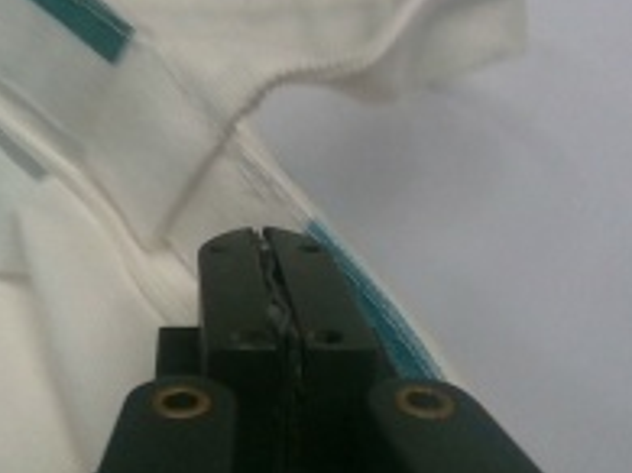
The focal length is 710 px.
Give me the depth of the spot at pixel 614,351. In mm, please. 193 mm
Check if the spot at pixel 50,46 is closer to camera than the spot at pixel 520,85. Answer yes or no. yes
For this image, determine the depth of the spot at pixel 523,364. In mm, please. 188 mm
What is the direct line distance between the spot at pixel 523,364 and the spot at pixel 50,46? In mm, please. 136 mm
Length of the straight line joining the spot at pixel 627,196 and the spot at pixel 520,85? In mm, please. 51 mm
What depth does the camera see the spot at pixel 445,108 at? In mm, please. 239 mm
please estimate depth for the spot at pixel 533,105
In mm, please. 243 mm
The spot at pixel 627,196 — depth? In mm, please. 224 mm
